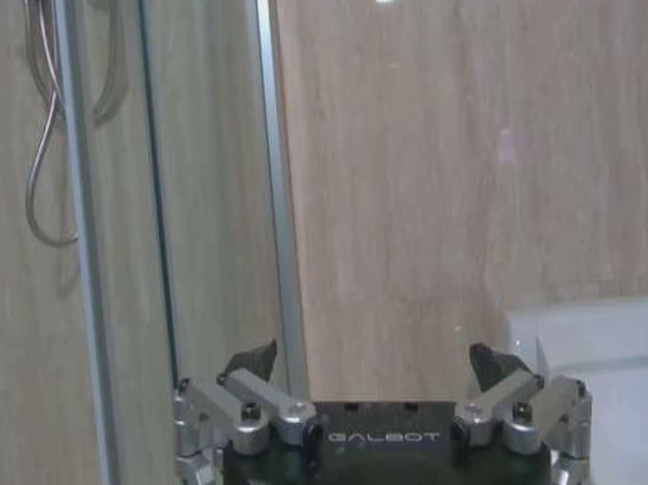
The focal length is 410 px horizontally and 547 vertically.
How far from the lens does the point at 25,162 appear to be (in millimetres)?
936

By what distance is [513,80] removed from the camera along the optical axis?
0.706 m

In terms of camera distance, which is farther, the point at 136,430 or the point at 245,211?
the point at 136,430

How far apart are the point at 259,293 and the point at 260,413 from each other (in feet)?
2.175

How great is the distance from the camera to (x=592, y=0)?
0.662 meters

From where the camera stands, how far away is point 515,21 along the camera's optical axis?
70.3 cm

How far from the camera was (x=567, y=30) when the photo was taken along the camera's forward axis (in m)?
0.676

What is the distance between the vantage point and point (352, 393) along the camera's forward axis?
31.49 inches

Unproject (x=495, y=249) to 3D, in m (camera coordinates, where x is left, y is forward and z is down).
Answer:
(-0.323, 0.735, 0.011)

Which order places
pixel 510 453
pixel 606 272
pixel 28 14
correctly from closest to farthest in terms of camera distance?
pixel 510 453
pixel 606 272
pixel 28 14

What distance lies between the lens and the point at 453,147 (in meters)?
0.743

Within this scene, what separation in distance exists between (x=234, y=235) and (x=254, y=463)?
68.4cm

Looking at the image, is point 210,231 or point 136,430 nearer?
point 210,231

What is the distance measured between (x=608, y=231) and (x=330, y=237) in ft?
1.705

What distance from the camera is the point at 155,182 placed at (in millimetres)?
452

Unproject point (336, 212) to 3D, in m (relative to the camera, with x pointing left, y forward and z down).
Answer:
(-0.026, 0.807, -0.044)

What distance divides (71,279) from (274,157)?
1.646 feet

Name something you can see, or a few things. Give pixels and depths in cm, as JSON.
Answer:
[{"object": "shower hose", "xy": [39, 158], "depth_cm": 90.7}]
